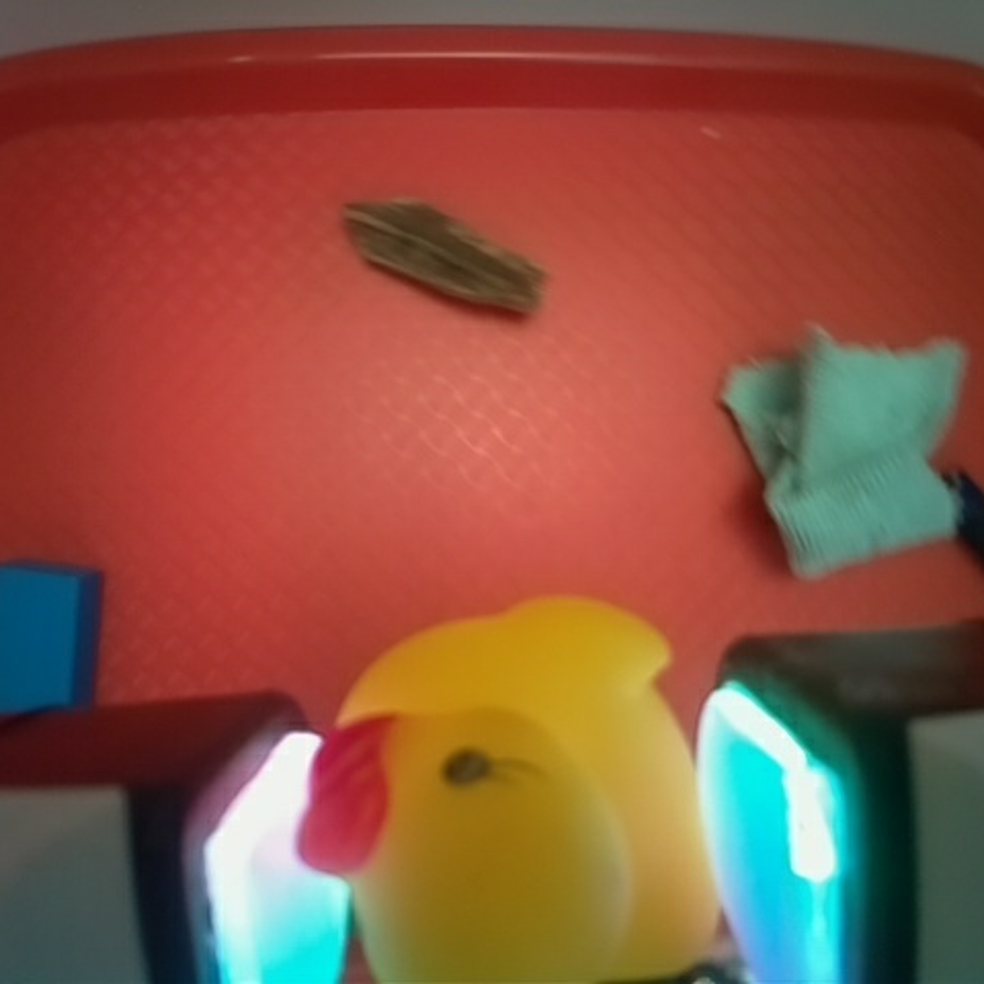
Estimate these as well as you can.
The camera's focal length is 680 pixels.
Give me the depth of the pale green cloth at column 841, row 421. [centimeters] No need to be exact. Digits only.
20
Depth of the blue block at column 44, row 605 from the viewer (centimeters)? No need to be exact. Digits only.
20
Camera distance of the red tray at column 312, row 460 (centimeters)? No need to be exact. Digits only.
21
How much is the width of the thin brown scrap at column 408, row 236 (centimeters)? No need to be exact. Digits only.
2
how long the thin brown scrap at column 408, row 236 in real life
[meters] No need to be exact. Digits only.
0.07
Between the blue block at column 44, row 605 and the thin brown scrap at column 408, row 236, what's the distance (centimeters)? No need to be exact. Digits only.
16
